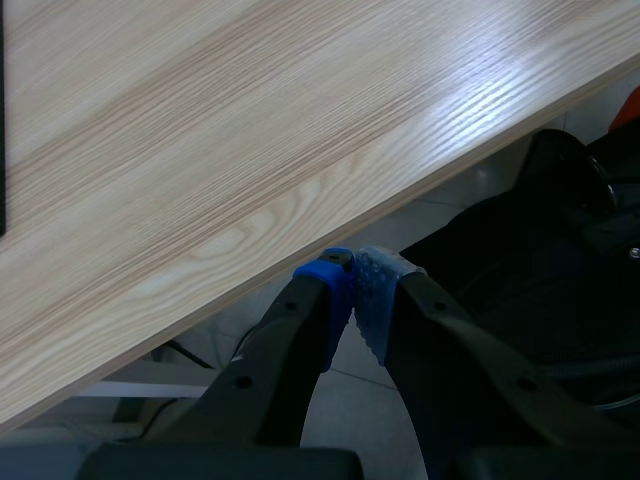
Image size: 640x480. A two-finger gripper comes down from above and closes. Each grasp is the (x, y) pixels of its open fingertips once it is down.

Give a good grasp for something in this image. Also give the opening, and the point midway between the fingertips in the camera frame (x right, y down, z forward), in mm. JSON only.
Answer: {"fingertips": [[559, 183], [589, 146]], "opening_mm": 51, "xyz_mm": [255, -84, 394]}

